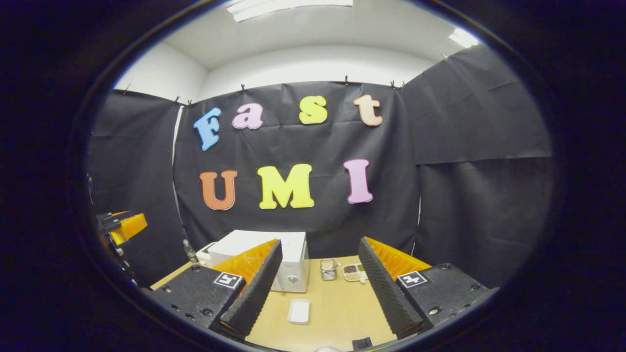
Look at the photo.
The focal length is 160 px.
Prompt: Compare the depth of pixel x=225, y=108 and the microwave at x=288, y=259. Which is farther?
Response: I'd go with pixel x=225, y=108.

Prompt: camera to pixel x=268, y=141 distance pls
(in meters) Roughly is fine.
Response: It's about 0.99 m away.

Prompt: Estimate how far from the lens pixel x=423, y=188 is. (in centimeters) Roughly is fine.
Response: Approximately 90 cm.

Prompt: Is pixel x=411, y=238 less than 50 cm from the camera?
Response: no

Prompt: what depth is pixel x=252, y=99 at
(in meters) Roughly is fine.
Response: Around 0.99 m.

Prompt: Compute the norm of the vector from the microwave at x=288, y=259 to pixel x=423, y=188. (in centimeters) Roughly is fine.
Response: Approximately 98 cm.

